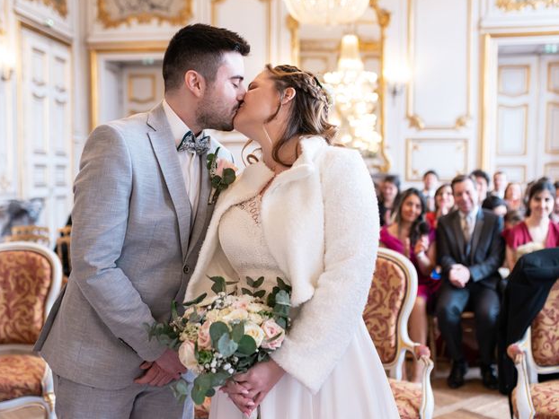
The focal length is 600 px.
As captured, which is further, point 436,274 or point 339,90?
point 339,90

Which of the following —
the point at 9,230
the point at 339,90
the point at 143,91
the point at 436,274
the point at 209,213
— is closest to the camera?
the point at 209,213

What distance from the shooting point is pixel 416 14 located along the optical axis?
27.4ft

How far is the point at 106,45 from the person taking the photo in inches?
341

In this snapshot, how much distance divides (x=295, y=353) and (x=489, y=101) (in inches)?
296

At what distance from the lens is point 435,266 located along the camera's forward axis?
462cm

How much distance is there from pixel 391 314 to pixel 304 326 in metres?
1.31

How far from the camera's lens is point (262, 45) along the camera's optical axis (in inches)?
334

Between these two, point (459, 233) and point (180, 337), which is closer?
point (180, 337)

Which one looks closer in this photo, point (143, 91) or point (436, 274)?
point (436, 274)

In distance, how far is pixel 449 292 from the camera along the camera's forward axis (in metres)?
4.35

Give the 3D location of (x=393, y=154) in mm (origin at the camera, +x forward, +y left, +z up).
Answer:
(8422, -1605, 774)

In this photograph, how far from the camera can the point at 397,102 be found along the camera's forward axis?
842 centimetres

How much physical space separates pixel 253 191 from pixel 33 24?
683 cm

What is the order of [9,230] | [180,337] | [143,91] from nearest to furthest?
[180,337], [9,230], [143,91]

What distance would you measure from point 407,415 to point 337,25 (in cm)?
689

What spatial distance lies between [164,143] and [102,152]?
8.0 inches

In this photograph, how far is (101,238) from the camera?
1597mm

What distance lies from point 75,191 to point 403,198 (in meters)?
3.42

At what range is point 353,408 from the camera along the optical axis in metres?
1.61

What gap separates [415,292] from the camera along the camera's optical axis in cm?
275

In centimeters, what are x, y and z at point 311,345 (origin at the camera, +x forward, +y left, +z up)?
(152, -8, -35)

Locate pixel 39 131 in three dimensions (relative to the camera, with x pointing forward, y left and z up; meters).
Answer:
(7.77, 3.11, 1.01)
